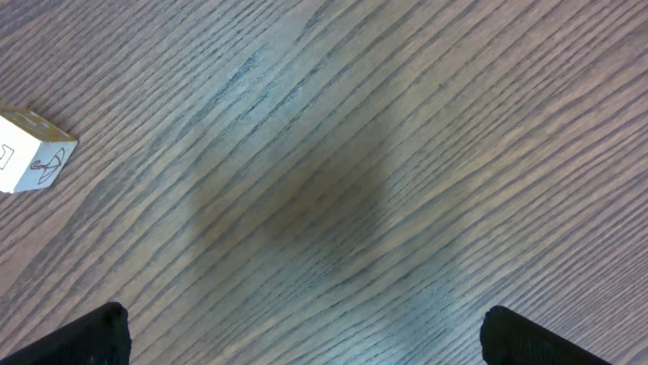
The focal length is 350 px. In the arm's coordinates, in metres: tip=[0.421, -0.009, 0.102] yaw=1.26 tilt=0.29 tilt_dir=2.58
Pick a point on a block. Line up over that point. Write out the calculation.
Block: at (21, 148)
Going straight down, the gripper lands at: (300, 227)
Offset right in the picture ≈ -0.128 m
Offset up in the picture ≈ 0.045 m
Picture right, in the arm's axes = (cos(yaw), sin(yaw)) = (cos(1.26), sin(1.26)) = (0.306, 0.952)
Picture up, in the arm's axes = (-sin(yaw), cos(yaw)) = (-0.952, 0.306)
Move = offset right × picture right + offset up × picture up = -0.128 × (0.306, 0.952) + 0.045 × (-0.952, 0.306) = (-0.082, -0.108) m
Goal = tip + move = (0.421, -0.009) + (-0.082, -0.108) = (0.339, -0.117) m
Distance to move = √((-0.082)² + (-0.108)²) = 0.136 m
Lined up before moving (within 0.02 m)? 0.136 ≥ 0.02, so no
